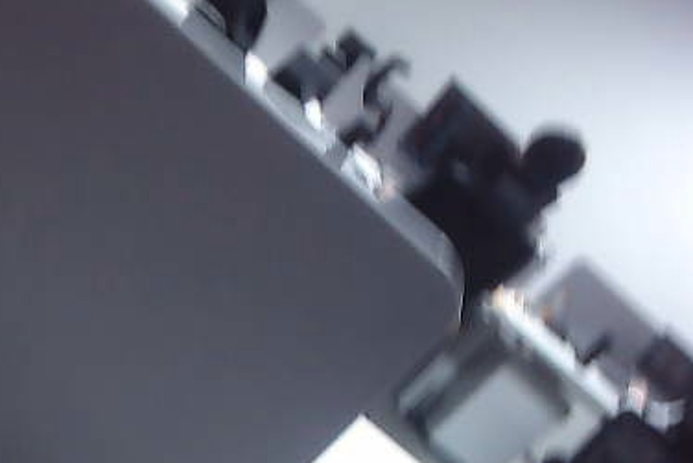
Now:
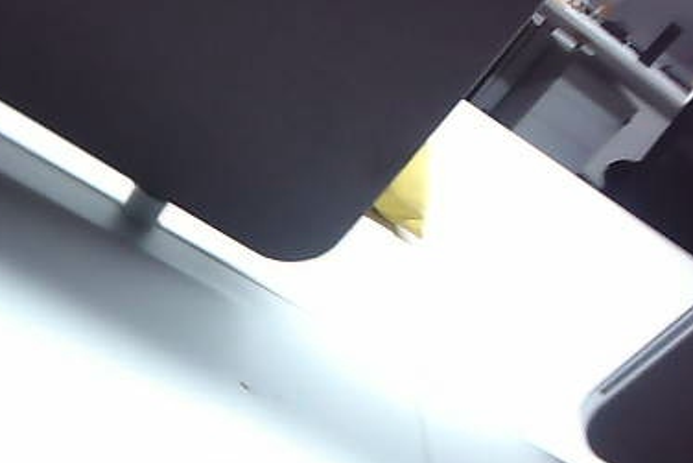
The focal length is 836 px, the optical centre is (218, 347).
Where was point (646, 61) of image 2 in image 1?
[583, 361]
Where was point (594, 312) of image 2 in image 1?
out of view
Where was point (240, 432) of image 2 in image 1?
out of view
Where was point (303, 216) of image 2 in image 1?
out of view
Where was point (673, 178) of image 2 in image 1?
out of view
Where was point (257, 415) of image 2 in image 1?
out of view
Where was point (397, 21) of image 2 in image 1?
out of view
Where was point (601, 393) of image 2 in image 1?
out of view
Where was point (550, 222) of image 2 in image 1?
out of view
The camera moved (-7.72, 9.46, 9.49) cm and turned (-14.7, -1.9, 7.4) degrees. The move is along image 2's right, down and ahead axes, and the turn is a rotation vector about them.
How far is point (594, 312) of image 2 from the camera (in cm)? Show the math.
In image 1: out of view, so can't triangulate
Depth ≈ 83.0 cm
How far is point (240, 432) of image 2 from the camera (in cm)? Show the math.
In image 1: out of view, so can't triangulate
Depth ≈ 39.9 cm
